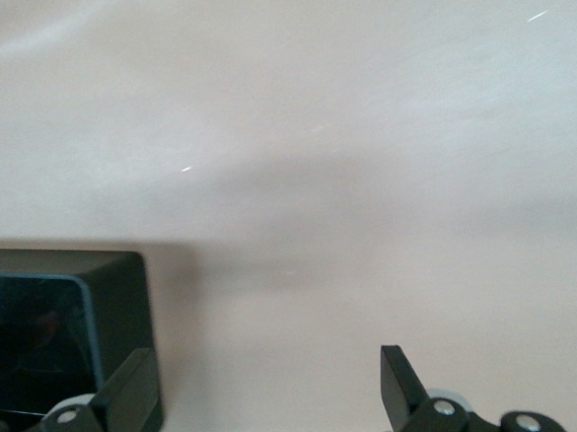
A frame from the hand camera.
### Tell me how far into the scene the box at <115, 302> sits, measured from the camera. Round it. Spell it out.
thirty-six centimetres

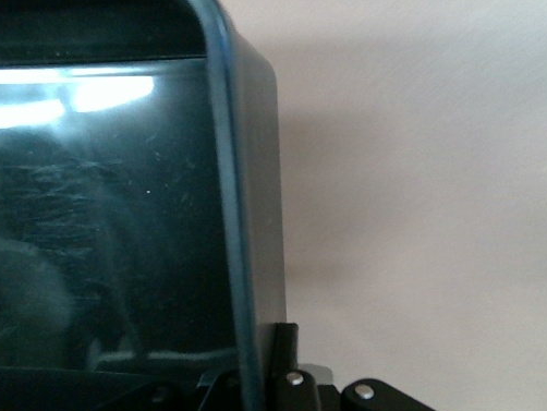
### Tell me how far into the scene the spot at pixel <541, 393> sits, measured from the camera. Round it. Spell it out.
twenty-five centimetres

